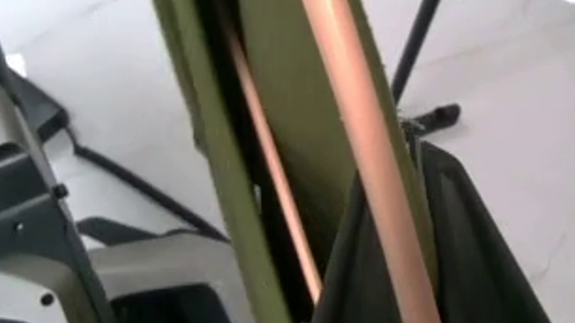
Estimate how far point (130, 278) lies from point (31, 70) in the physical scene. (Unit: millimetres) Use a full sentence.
As the crow flies, point (31, 70) to point (130, 278) is 600 millimetres.
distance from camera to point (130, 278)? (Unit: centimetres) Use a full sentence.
Along the camera's viewing axis, point (130, 278) is 84.6 centimetres out.
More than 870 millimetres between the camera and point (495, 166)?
Yes.
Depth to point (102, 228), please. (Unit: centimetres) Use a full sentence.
From the lens, point (102, 228) is about 111.1 centimetres away.
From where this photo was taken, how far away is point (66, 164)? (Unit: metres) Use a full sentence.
Point (66, 164) is at a depth of 1.163 metres.
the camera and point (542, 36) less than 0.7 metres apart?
No.
